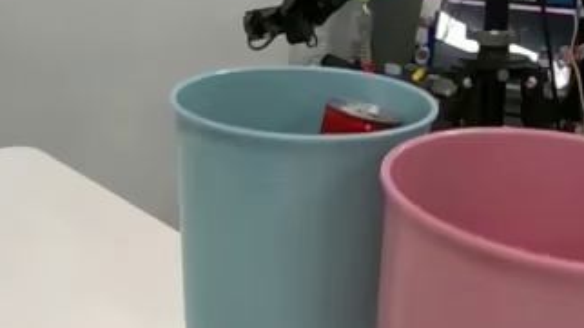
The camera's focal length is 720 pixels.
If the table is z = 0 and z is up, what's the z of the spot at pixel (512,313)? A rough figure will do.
It's 197mm up.
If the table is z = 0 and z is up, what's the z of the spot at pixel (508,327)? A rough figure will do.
It's 190mm up.
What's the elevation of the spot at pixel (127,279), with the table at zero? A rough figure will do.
It's 0mm up.
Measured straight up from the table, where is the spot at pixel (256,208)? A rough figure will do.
Its height is 178mm.
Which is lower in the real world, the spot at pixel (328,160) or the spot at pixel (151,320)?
The spot at pixel (151,320) is lower.
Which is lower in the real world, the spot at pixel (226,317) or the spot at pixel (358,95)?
The spot at pixel (226,317) is lower.
